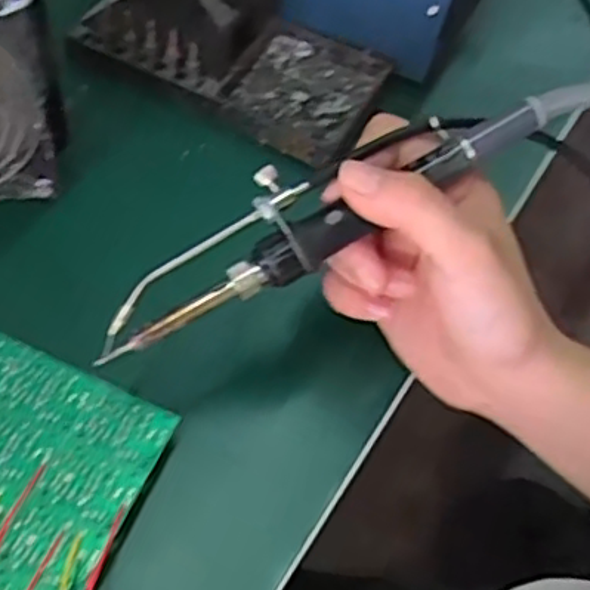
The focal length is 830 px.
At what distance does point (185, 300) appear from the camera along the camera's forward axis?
0.304 m

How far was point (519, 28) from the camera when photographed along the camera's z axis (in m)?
0.496

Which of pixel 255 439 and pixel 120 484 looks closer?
pixel 120 484

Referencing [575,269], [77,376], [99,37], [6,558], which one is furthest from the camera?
[575,269]

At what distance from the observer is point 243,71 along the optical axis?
428mm

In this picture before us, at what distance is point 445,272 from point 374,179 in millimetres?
41

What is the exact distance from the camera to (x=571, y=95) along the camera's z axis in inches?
12.60

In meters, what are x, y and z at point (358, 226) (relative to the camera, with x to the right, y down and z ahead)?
(0.023, -0.025, 0.305)

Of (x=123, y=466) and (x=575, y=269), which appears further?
(x=575, y=269)

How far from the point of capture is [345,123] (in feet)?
1.375

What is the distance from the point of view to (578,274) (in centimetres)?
127.1

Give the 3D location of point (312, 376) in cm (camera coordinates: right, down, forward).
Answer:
(0.8, 3.9, 40.0)

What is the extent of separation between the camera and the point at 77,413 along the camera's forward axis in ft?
1.038

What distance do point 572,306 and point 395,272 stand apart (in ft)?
3.462

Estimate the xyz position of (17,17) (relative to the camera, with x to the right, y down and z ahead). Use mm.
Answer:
(-106, -106, 302)

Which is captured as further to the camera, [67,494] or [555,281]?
[555,281]

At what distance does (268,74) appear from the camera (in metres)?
0.442

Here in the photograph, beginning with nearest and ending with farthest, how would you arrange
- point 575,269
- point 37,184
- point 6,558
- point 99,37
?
point 6,558 < point 37,184 < point 99,37 < point 575,269

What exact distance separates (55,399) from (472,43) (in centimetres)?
33.0

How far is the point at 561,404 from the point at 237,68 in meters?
0.226

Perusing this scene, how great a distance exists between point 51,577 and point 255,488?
0.105 meters

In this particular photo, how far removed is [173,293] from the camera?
0.995ft

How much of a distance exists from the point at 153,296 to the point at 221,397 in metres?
0.110
